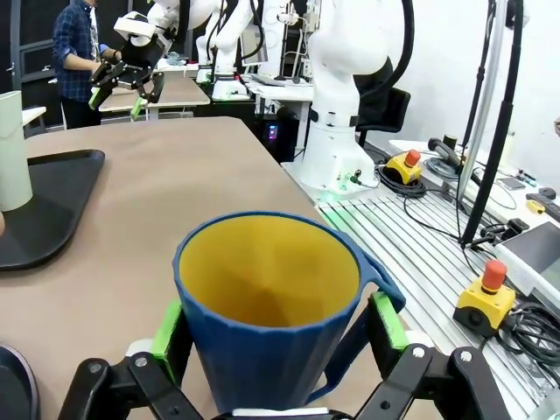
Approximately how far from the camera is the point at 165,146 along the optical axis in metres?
0.571

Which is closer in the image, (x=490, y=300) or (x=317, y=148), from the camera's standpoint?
(x=490, y=300)

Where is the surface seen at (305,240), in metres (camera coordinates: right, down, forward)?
(0.012, 0.011, 0.144)

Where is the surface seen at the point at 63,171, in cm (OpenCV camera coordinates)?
(-35.7, -7.1, 43.5)

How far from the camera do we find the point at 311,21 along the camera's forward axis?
402.2 centimetres

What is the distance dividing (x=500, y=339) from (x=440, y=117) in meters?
2.515

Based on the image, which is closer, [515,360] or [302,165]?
[515,360]

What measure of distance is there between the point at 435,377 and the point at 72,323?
253mm

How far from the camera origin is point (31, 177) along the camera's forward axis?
41.1 centimetres

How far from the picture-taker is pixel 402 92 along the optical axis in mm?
2295

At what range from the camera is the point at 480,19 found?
179.3 centimetres

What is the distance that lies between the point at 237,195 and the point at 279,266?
281 mm

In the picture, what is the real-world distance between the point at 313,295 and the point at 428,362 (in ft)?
0.231

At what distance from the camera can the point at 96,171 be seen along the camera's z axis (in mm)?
441

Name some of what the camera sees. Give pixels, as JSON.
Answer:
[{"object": "mug", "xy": [268, 329]}]

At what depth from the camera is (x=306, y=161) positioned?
759 mm

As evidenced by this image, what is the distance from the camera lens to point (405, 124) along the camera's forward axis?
280.6cm
